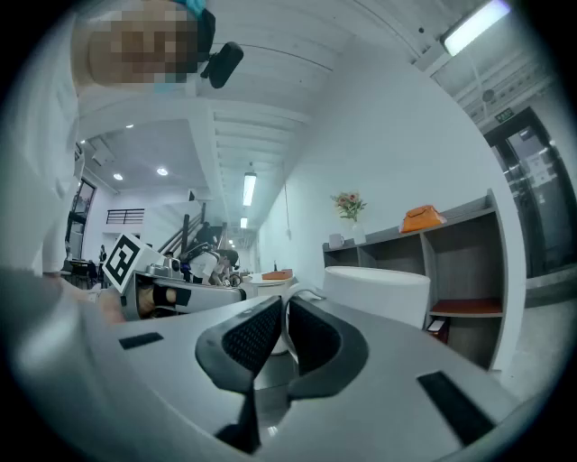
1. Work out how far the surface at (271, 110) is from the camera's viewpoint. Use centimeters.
127.3 cm.
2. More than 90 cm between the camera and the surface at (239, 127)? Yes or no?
Yes.
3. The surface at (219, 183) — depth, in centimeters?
260.5 cm.
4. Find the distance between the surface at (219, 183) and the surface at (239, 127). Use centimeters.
132.2 cm.
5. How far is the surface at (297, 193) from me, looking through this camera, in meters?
1.716 m.
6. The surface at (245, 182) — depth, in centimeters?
236.9 cm.
